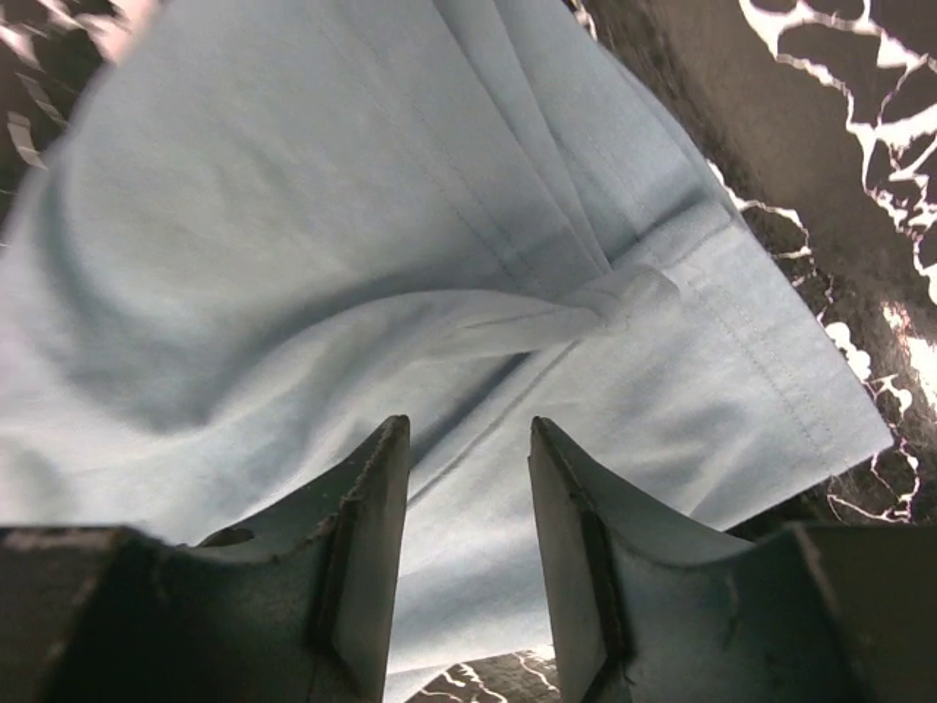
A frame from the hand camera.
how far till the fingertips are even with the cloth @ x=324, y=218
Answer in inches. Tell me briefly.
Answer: Around 1.9 in to go.
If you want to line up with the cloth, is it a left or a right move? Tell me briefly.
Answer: Left, as far as I can tell.
